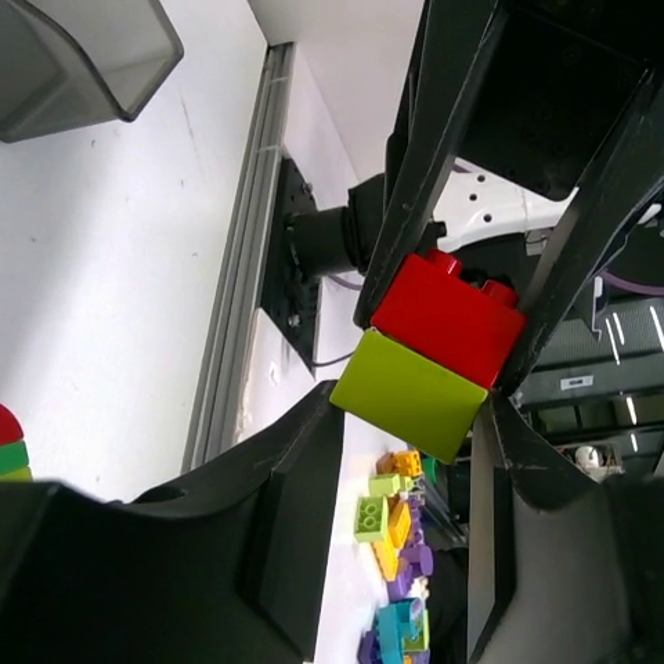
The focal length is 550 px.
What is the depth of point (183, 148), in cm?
38.2
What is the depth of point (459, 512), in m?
1.07
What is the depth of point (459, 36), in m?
0.12
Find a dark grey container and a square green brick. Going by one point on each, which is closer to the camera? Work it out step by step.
Dark grey container: pixel (38, 83), depth: about 26.2 cm
Square green brick: pixel (397, 390), depth: about 12.5 cm
Compare the depths: 12.5 < 26.2
Closer: square green brick
